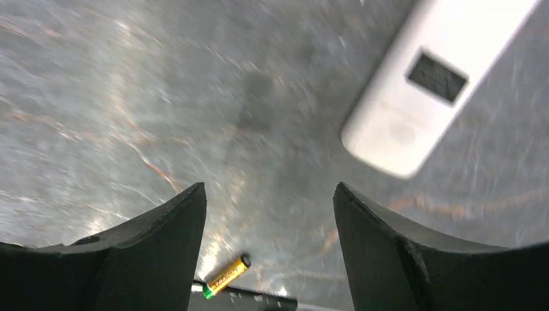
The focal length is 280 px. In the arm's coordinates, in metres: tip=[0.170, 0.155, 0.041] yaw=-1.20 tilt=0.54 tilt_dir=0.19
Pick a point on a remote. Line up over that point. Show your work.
Remote: at (454, 37)
Spot straight below the gripper: (265, 163)
Offset right in the image ≈ 0.100 m
Offset up in the image ≈ 0.076 m
Image right, in the arm's axes = (cos(yaw), sin(yaw)) = (cos(-1.20), sin(-1.20)) = (0.362, -0.932)
Image up, in the arm's axes = (-sin(yaw), cos(yaw)) = (0.932, 0.362)
Move = offset right × image right + offset up × image up = 0.100 × (0.362, -0.932) + 0.076 × (0.932, 0.362) = (0.107, -0.066) m
Target = tip + move = (0.170, 0.155) + (0.107, -0.066) = (0.277, 0.089) m
Length of the move = √(0.107² + (-0.066)²) = 0.126 m
Lined up to begin with (within 0.02 m)? 0.126 ≥ 0.02, so no
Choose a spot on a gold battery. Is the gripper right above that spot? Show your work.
Gold battery: at (241, 265)
Spot straight below the gripper: (265, 163)
Offset right in the image ≈ -0.019 m
Offset up in the image ≈ -0.081 m
Image right, in the arm's axes = (cos(yaw), sin(yaw)) = (cos(-1.20), sin(-1.20)) = (0.362, -0.932)
Image up, in the arm's axes = (-sin(yaw), cos(yaw)) = (0.932, 0.362)
Move = offset right × image right + offset up × image up = -0.019 × (0.362, -0.932) + (-0.081) × (0.932, 0.362) = (-0.082, -0.012) m
Target = tip + move = (0.170, 0.155) + (-0.082, -0.012) = (0.088, 0.143) m
Length of the move = √((-0.082)² + (-0.012)²) = 0.083 m
Lined up (within 0.02 m)? 0.083 ≥ 0.02, so no
